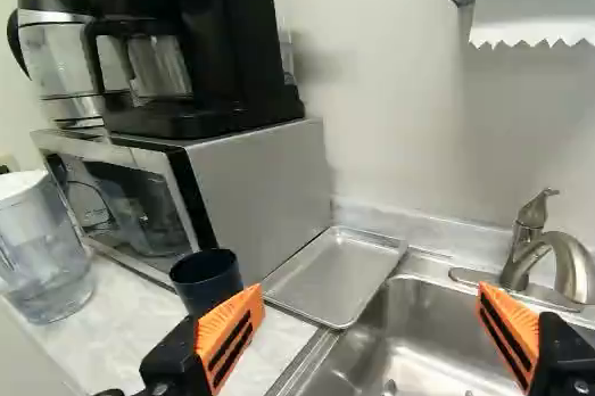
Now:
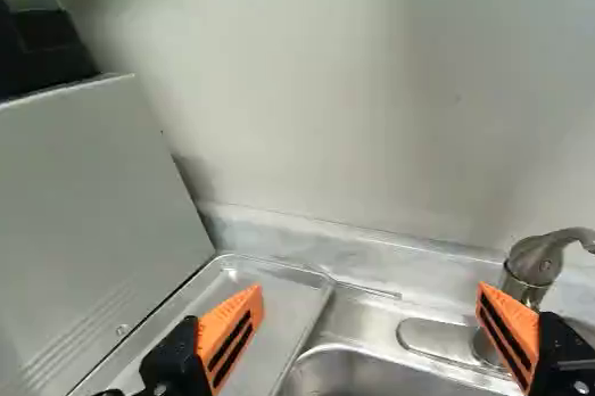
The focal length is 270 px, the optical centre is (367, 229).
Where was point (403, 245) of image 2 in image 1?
[455, 221]
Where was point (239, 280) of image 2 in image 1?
[343, 243]
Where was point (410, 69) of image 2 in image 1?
[466, 117]
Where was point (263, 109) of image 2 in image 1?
[379, 136]
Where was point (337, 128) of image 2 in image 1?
[421, 147]
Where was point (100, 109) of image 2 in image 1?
[308, 131]
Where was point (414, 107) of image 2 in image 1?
[468, 136]
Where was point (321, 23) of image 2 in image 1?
[421, 94]
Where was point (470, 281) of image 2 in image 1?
[499, 247]
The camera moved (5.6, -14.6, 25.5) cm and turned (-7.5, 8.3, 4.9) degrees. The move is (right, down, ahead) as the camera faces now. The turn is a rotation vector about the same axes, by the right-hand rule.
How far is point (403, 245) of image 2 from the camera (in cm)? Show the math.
Match in image 1: (455, 221)
Lens distortion: small
Corrected for the turn = (455, 221) rotated by (7.5, -8.3, -4.9) degrees = (412, 180)
Disparity in y = 180 - 245 = -65 px
Pixels from centre = 180 - 229 = -49 px
Depth = (focal length × move down - pixels from centre × move ahead) / disparity = (270 × (-14.6) - (-49) × 25.5) / (-65) = (-3942 - (-1249.5)) / (-65) = -2692.5 / (-65) = 41.4 cm
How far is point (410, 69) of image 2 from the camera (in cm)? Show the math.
Match in image 1: (466, 117)
Lens distortion: small
Corrected for the turn = (466, 117) rotated by (7.5, -8.3, -4.9) degrees = (417, 72)
Disparity in x = 417 - 410 = 7 px, too small to triangulate
Depth ≈ 29.6 cm
